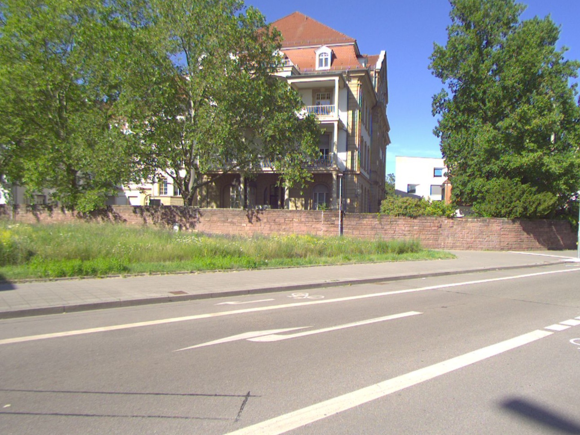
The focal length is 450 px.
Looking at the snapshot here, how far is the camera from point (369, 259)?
17.9 meters

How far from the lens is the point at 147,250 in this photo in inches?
570

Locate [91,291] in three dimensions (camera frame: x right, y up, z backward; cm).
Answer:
(-412, -148, -927)

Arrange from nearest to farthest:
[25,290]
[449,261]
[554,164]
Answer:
[25,290] → [449,261] → [554,164]

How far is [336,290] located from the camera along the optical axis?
11256 millimetres

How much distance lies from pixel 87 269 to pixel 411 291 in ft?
26.8

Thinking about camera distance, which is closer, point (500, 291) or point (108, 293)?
point (108, 293)

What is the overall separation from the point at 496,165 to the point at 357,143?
13.2 m

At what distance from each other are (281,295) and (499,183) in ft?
90.8

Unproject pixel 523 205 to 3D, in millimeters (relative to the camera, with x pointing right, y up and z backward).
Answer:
(16446, 796, -31169)

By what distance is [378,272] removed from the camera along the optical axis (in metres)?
14.5

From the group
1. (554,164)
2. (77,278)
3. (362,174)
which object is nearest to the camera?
(77,278)

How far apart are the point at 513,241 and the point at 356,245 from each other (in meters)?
17.8

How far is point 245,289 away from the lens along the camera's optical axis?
34.5 ft

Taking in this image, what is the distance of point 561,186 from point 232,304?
1199 inches

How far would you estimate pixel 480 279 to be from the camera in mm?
14275

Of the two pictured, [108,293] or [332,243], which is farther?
[332,243]

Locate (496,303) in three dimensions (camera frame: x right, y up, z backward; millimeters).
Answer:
(4394, -1766, -9364)

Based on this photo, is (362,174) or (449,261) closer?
(449,261)

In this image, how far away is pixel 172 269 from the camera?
1251 cm

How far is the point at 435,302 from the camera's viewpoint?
945 cm

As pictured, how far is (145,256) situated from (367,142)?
38526mm

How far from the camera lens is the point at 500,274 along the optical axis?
52.2ft
